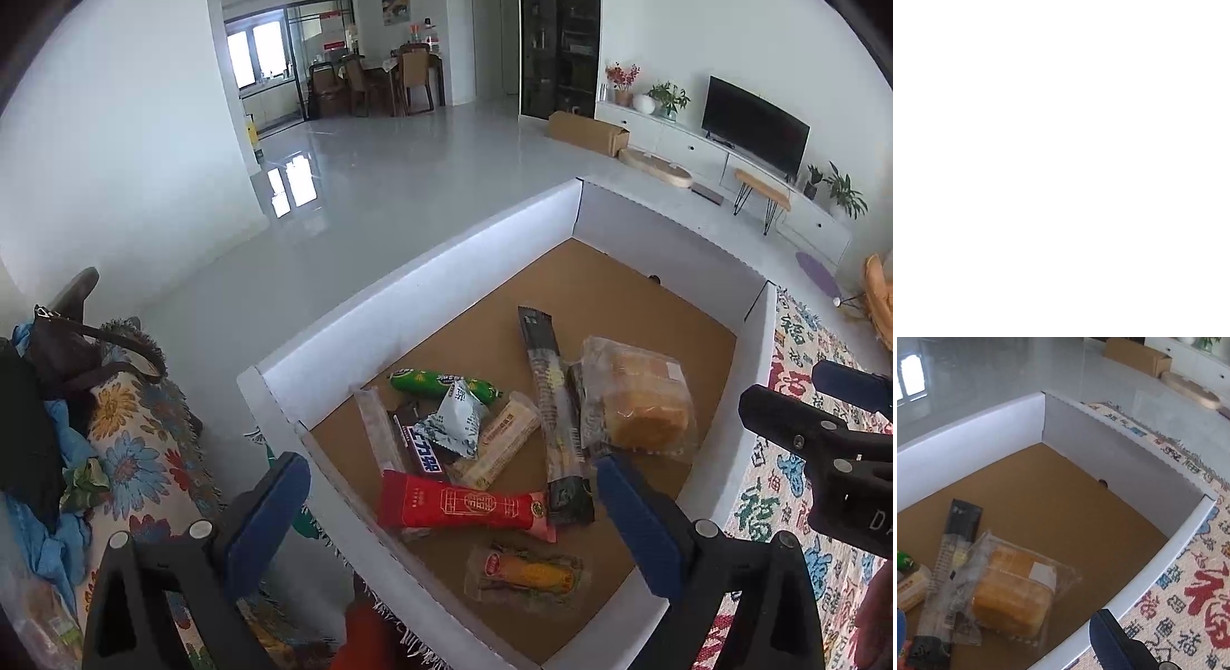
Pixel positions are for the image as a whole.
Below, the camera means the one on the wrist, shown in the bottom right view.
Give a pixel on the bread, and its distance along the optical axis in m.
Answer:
(1014, 597), 0.227 m

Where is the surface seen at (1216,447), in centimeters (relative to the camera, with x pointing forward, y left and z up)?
(167.4, -106.6, 40.0)

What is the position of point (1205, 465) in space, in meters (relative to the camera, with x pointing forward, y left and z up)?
(0.523, -0.302, 0.084)

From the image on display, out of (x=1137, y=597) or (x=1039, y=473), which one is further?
(x=1039, y=473)

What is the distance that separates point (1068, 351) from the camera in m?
2.647

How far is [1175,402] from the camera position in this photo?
2.045m

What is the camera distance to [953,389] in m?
1.813

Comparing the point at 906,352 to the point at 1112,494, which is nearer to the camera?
the point at 1112,494

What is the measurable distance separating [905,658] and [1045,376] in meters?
2.205

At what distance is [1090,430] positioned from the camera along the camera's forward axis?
15.59 inches

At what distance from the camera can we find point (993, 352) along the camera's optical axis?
2.482m

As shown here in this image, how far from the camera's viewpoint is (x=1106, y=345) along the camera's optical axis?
8.096 feet

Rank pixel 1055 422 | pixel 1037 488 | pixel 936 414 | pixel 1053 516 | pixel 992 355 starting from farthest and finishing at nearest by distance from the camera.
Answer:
pixel 992 355
pixel 936 414
pixel 1055 422
pixel 1037 488
pixel 1053 516

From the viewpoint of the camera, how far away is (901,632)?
87 millimetres

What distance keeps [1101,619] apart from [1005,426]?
1.171 ft

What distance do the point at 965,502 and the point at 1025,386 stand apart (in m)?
1.784

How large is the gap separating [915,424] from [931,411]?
17.5 centimetres

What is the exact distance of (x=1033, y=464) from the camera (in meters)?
0.443
